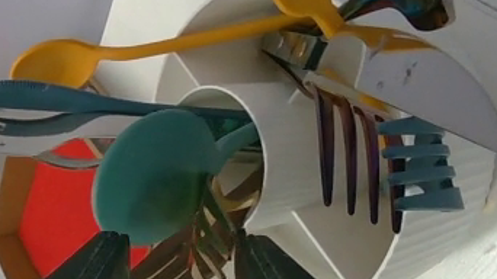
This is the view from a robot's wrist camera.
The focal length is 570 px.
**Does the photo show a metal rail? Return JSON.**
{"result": false}

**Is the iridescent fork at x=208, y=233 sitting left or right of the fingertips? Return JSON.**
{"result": "right"}

